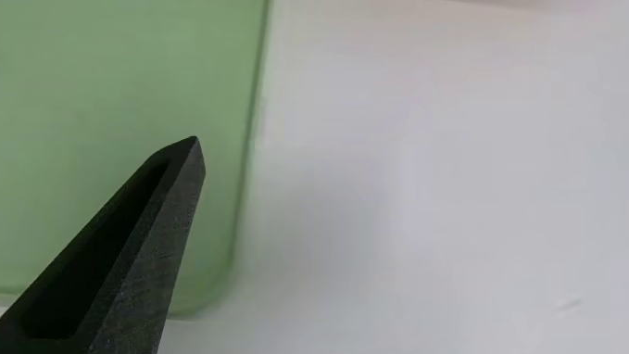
Roughly how far is pixel (247, 7) from pixel (413, 175) in the actual scene? In cm, please.
Around 15.7 cm.
How far is it from pixel (243, 170) over to pixel (341, 118)? In cm, please.
Roughly 7.0 cm in a straight line.
How far away does pixel (434, 220) sit from the point where this was shot? In cm, please.
Its depth is about 36.0 cm.
Find out if pixel (341, 118) is farther than 18 cm from the camera
Yes.
